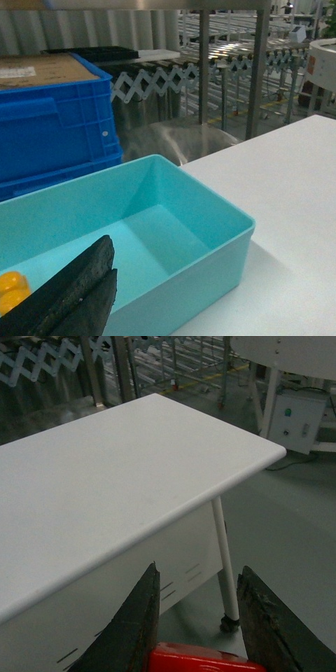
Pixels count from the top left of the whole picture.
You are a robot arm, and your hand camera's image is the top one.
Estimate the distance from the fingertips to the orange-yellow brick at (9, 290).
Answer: 13 inches
